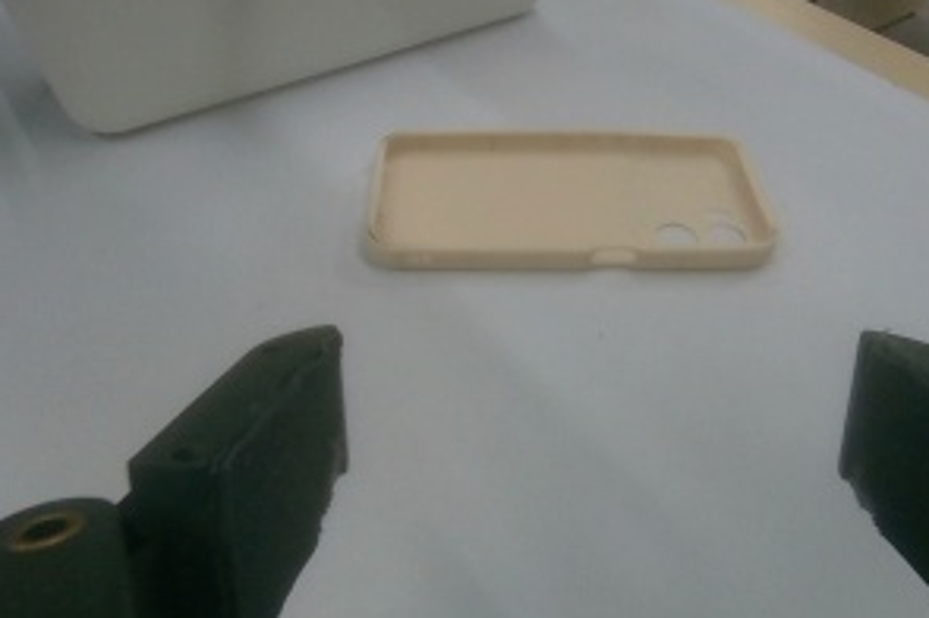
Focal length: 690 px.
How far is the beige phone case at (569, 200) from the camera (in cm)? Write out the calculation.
Real span ≈ 16.8 cm
Endpoints: (373, 200), (763, 200)
Span in pixels = 763 - 373 = 390 px
Depth = focal length * real span / span in pixels = 690 * 16.8 / 390 = 29.7 cm
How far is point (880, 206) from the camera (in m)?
0.310
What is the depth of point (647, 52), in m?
0.394
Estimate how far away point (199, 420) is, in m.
0.071
